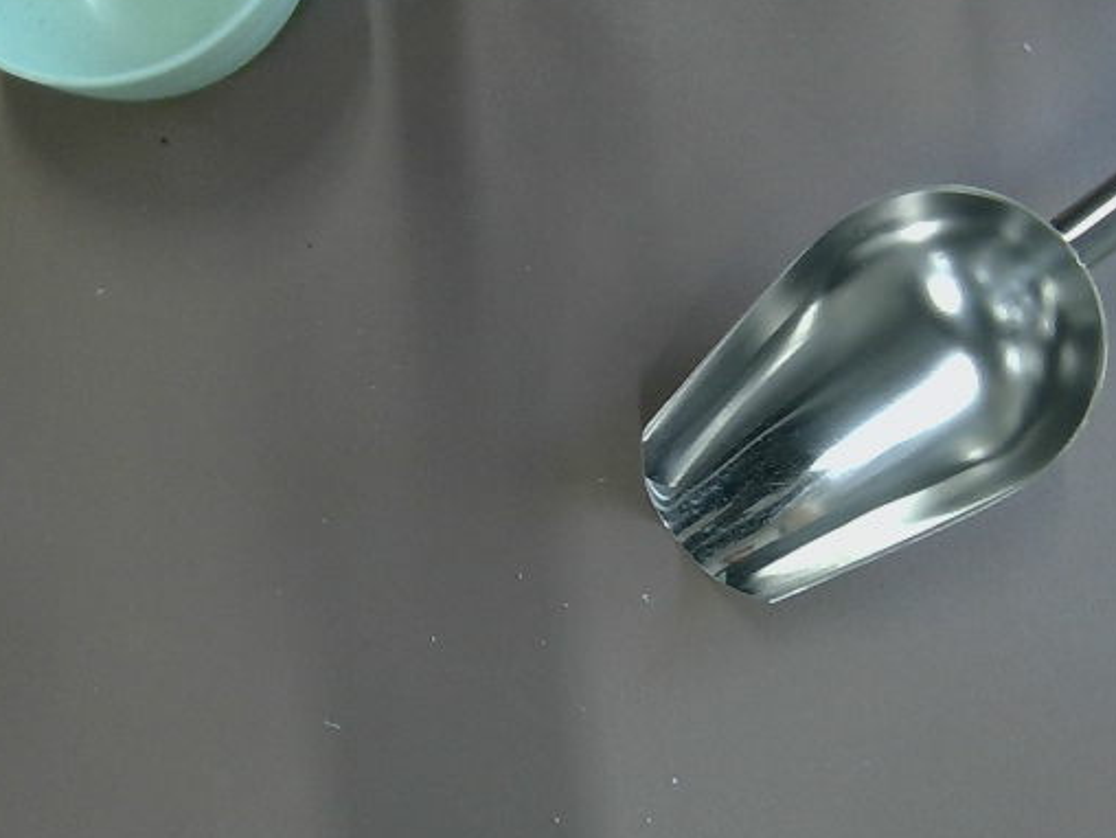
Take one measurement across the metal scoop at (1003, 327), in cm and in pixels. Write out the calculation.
Actual size ≈ 8.6 cm
Endpoints: (938, 187), (1062, 451)
Apparent size = √((1062 − 938)² + (451 − 187)²) = 292 px
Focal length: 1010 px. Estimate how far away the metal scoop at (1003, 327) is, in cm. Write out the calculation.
Distance = focal length × actual size / apparent size = 1010 × 8.6 / 292 = 29.7 cm
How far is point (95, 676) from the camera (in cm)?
36.2
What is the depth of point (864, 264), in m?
0.312
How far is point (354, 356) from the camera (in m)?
0.356
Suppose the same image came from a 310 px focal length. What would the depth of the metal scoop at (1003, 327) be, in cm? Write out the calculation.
Distance = focal length × actual size / apparent size = 310 × 8.6 / 292 = 9.1 cm
